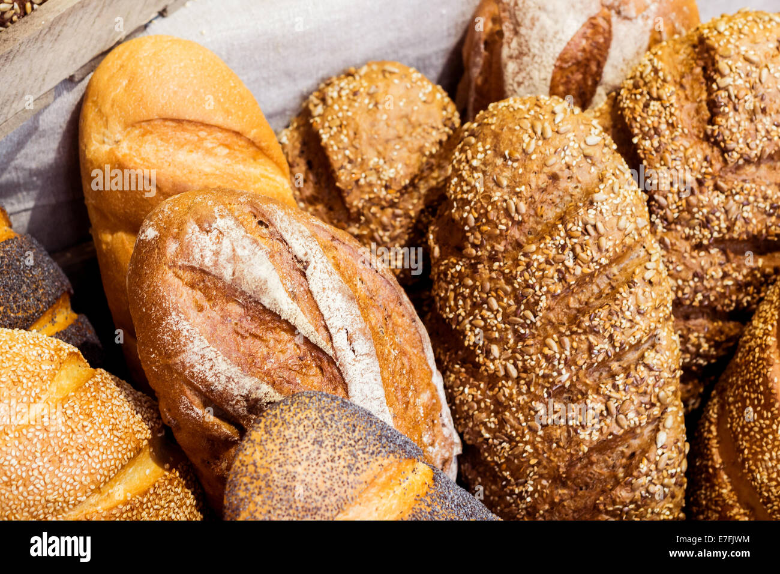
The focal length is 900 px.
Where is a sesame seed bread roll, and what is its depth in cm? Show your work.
Location: (557, 322)
Edges: (516, 100), (591, 519)
Apparent span = √((591 - 516)² + (519 - 100)²) = 426 px
Actual span ≈ 22.0 cm
Distance = focal length × actual span / apparent span = 900 × 22.0 / 426 = 46.5 cm
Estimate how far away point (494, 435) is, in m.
0.481
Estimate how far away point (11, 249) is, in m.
0.468
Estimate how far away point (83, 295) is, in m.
0.546
